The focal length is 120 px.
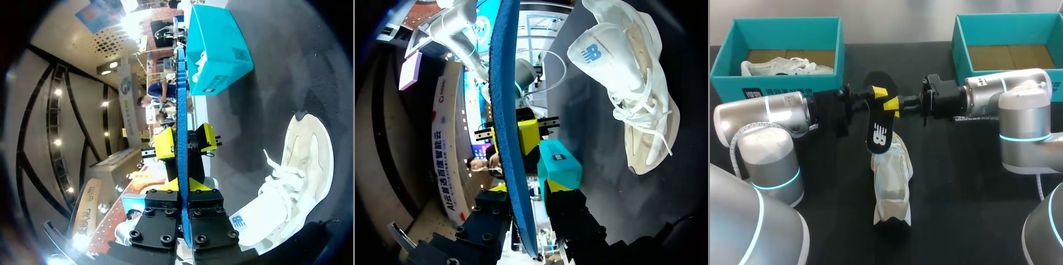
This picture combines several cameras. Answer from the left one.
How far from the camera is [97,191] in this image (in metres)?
3.415

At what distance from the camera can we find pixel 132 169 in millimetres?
5580

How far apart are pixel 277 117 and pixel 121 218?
12.952 ft

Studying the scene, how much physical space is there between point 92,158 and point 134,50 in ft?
19.482

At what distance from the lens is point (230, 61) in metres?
0.236

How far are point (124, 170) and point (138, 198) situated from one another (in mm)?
4505

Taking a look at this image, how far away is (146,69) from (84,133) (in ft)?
15.647

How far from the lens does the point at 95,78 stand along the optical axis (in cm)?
460.5

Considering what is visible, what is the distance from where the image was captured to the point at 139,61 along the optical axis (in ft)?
16.424

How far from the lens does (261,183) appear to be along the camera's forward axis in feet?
0.872

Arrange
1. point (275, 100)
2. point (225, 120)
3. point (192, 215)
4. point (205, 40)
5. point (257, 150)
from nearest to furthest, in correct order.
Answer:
point (192, 215), point (275, 100), point (205, 40), point (257, 150), point (225, 120)

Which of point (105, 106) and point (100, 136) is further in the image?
point (105, 106)

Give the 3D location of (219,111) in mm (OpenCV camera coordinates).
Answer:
(184, -126, 577)

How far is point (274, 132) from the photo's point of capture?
21.4 cm

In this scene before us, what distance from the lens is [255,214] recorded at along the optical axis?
0.105 meters

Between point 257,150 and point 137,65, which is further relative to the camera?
point 137,65

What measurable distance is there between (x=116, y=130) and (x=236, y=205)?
780.6cm

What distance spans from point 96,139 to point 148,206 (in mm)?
6752

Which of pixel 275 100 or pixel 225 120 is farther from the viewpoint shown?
pixel 225 120

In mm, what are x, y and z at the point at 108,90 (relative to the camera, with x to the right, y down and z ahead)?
(-4762, -2879, 5790)

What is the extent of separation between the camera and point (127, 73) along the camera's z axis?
5.183m

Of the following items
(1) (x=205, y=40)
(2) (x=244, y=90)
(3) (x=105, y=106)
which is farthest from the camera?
(3) (x=105, y=106)

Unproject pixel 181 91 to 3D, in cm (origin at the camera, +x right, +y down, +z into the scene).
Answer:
(-0.2, -3.4, 8.4)
